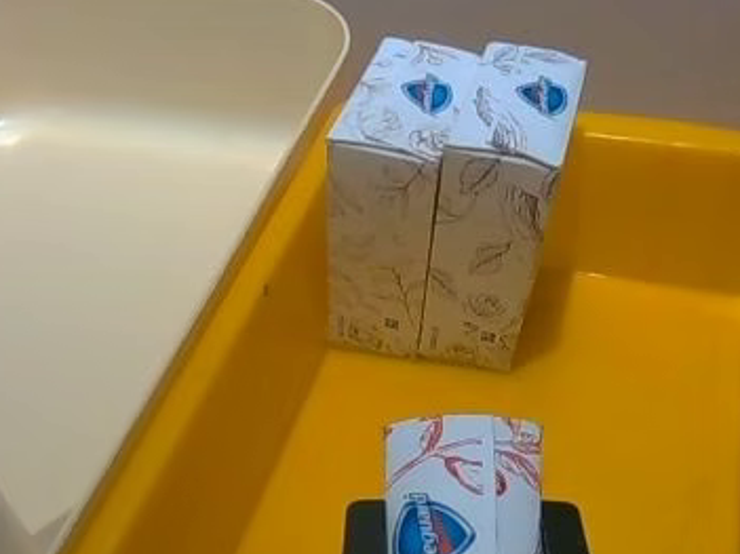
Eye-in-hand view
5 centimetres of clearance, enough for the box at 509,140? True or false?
True
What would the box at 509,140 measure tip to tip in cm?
11.1 centimetres
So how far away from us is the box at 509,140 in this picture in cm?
24.0 centimetres
